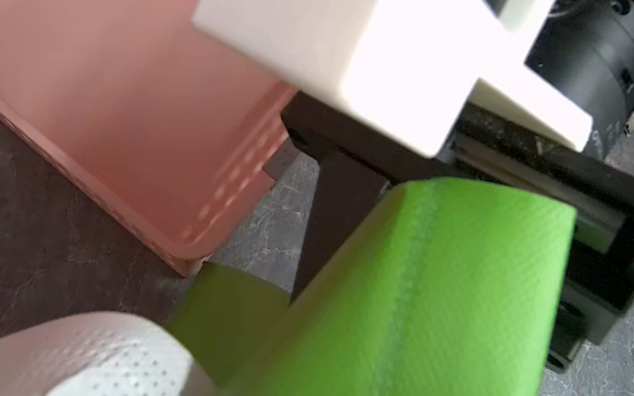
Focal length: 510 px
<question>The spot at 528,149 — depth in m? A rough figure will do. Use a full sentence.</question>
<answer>The spot at 528,149 has a depth from the camera of 0.12 m.</answer>
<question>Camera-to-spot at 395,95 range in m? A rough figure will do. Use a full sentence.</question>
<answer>The spot at 395,95 appears at a camera distance of 0.06 m.</answer>
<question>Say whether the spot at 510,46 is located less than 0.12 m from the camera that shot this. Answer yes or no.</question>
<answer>Yes.</answer>
